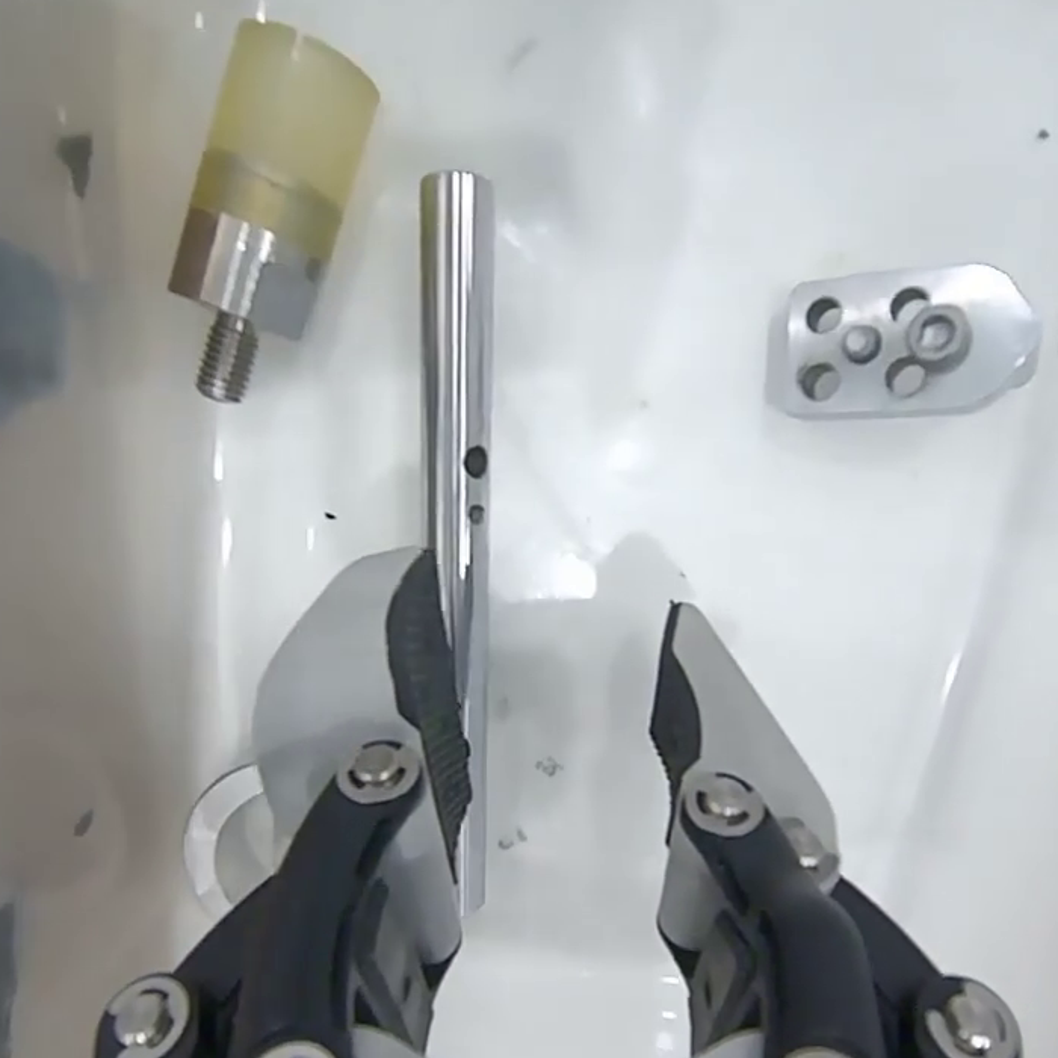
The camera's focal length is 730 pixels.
Quick one: is the threaded stud under 10 millimetres wide? Write 1 for yes and 0 for no.
0
What distance separates the threaded stud at (271, 209) from the steel rod at (457, 419), in mm?
Somewhere around 45 millimetres.
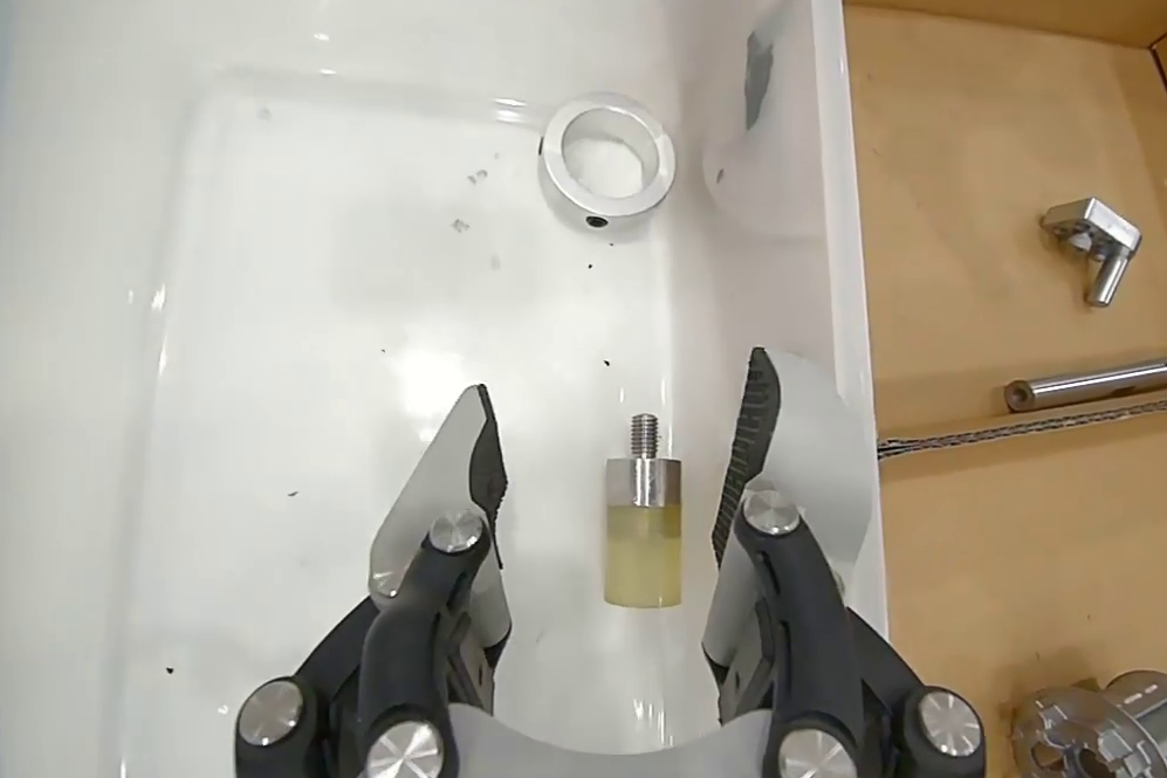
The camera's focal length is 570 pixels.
What distance separates the cardboard box at (1090, 544) from the toothed hub at (1120, 759), in mm?
Somewhere around 95 millimetres.
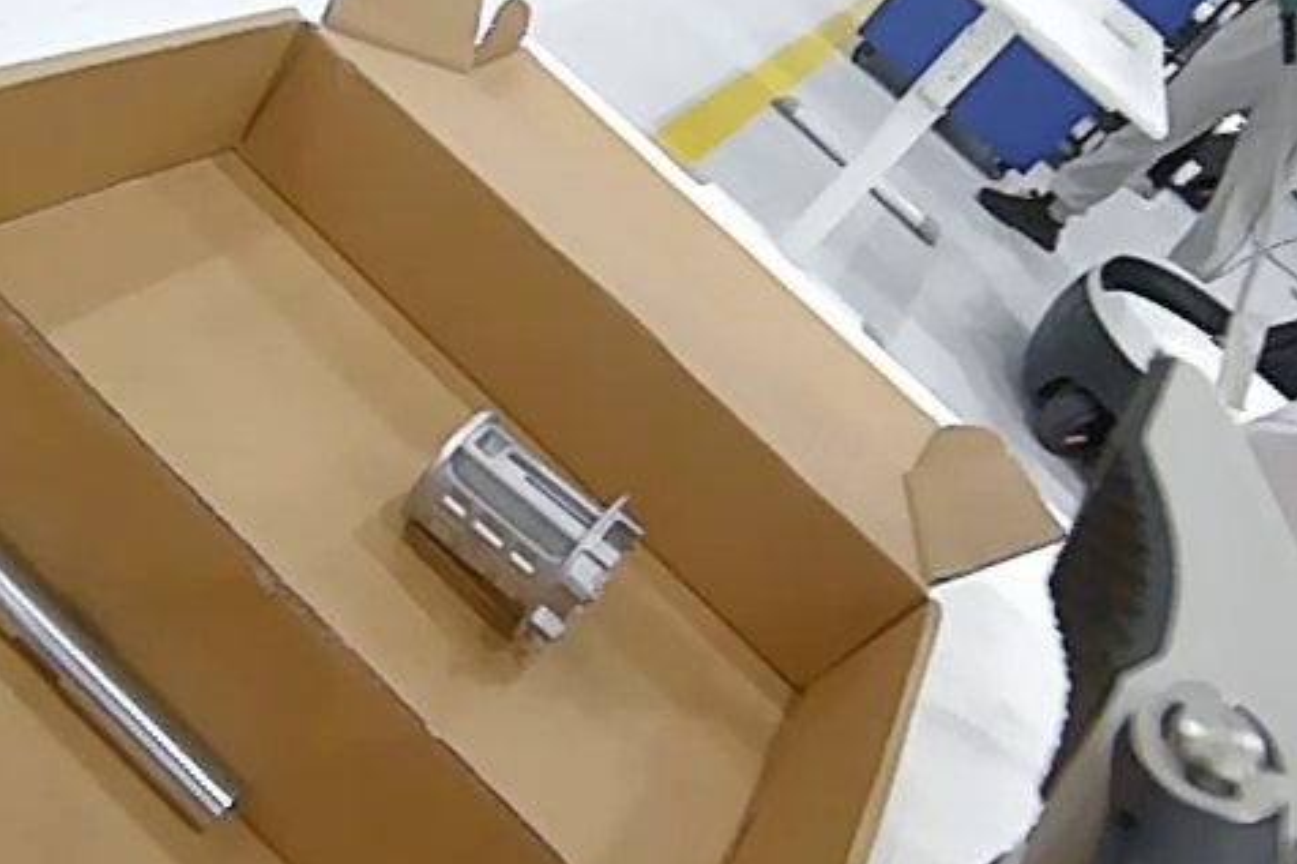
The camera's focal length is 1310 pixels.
What distance separates the cylinder at (519, 538) from the rod at (28, 595), in mm?
Somewhere around 146 millimetres.
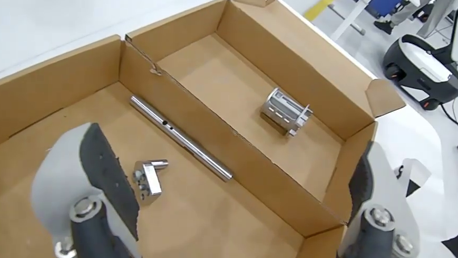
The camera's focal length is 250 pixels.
What distance separates the small metal bracket at (148, 178) from the long metal rod at (181, 137), in mm?
Somewhere around 69 millimetres.
